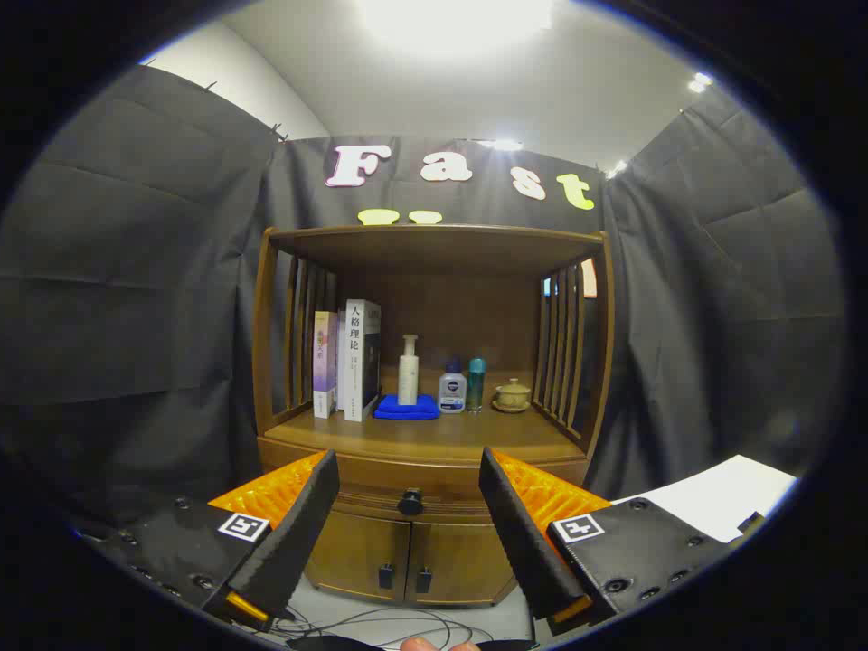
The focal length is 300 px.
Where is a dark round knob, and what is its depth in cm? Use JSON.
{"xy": [411, 507], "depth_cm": 34.4}
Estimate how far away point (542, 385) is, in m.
0.68
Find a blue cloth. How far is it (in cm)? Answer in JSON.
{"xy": [399, 412], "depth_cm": 58.8}
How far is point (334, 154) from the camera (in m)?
1.23
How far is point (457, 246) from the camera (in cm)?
48.7
